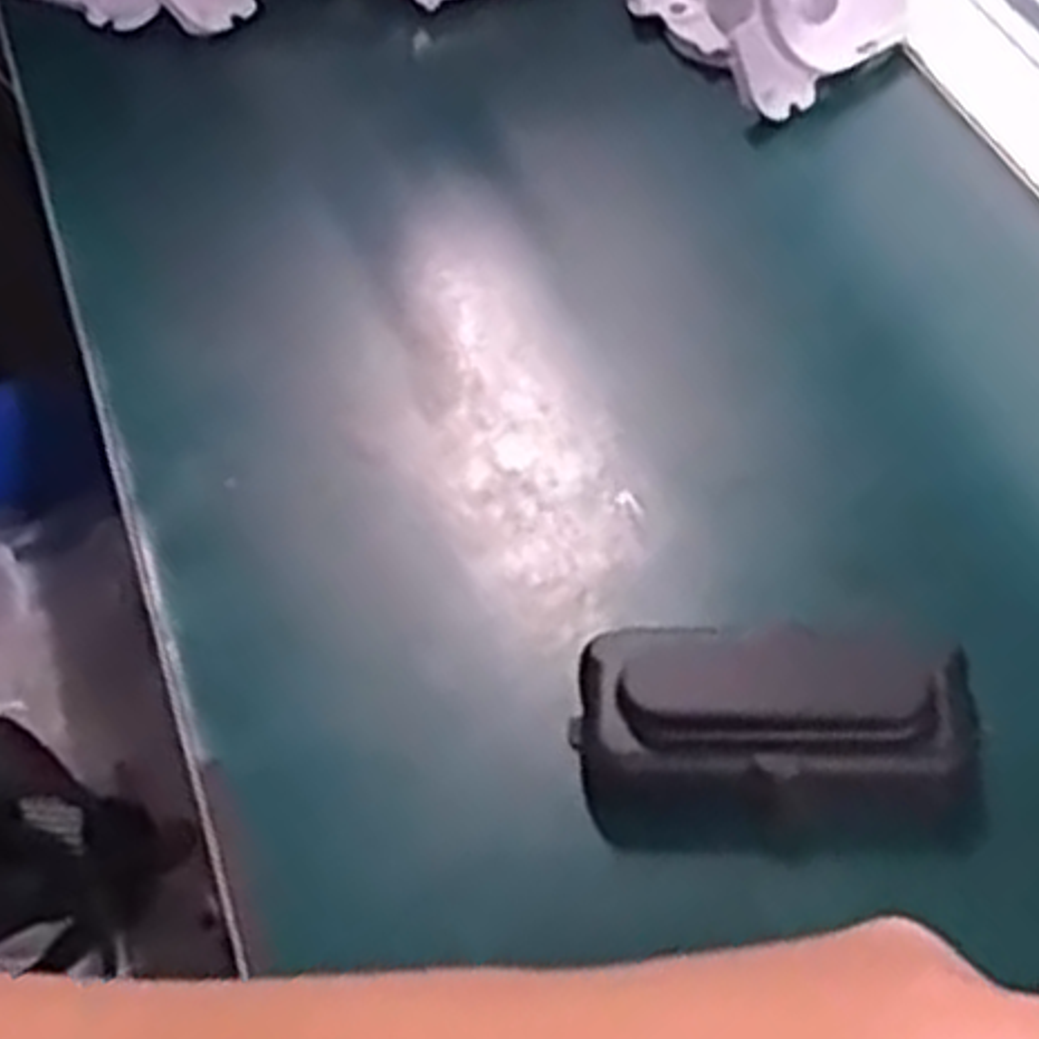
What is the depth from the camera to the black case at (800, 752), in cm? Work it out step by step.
Opposite edges: (572, 739), (979, 739)
Real span parallel to the image plane ≈ 11.3 cm
Apparent span = 979 − 572 = 407 px
Focal length ≈ 1620 px
Distance from the camera = focal length × real span ÷ apparent span = 1620 × 11.3 ÷ 407 = 45.0 cm
